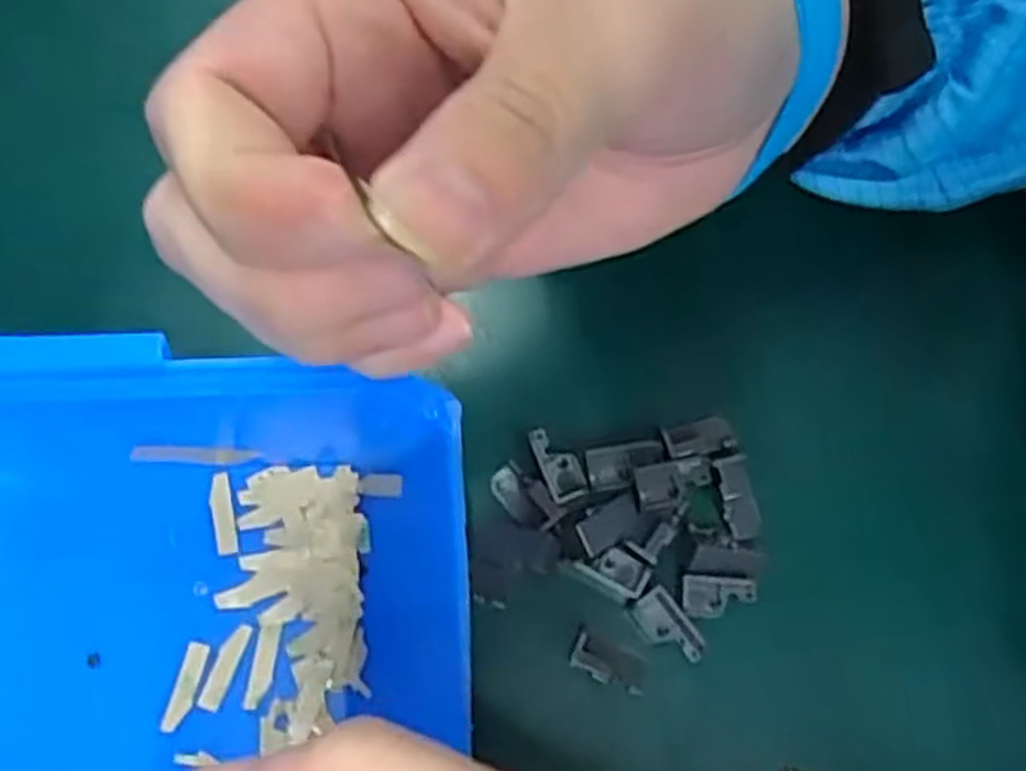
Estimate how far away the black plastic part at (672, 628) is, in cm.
23.5
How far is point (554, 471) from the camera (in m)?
0.248
